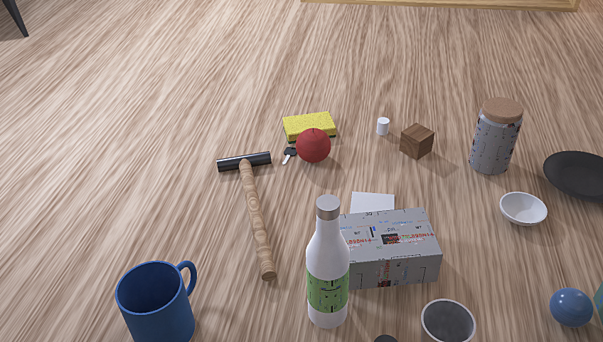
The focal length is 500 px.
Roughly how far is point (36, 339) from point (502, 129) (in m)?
0.849

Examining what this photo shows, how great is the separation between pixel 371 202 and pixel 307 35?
73.7 cm

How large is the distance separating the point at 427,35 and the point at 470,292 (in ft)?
3.002

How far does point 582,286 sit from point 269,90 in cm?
81.3

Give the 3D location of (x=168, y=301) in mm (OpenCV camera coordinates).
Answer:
(-207, 202, 779)

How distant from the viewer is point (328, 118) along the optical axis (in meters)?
1.121

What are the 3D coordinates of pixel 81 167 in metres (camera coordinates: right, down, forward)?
(-0.465, -0.008, 1.058)

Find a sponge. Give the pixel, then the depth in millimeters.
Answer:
[307, 122], 1112 millimeters

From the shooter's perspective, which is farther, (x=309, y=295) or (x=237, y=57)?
(x=237, y=57)

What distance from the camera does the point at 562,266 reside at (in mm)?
819

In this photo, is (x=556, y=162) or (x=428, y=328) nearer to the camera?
(x=428, y=328)

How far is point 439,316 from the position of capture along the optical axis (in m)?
0.694

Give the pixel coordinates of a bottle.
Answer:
(328,266)

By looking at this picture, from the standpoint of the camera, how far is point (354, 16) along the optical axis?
5.266ft

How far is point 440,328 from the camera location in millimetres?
707

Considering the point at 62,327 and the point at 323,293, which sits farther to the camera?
the point at 62,327

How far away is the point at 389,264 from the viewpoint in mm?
764

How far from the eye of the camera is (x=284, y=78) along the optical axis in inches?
51.76

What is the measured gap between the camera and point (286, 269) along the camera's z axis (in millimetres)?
833
